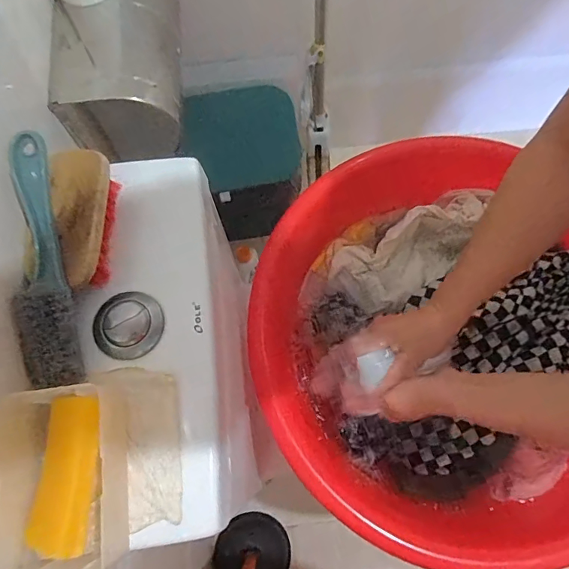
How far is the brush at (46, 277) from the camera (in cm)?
34.3
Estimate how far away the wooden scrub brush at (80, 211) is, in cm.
38.4
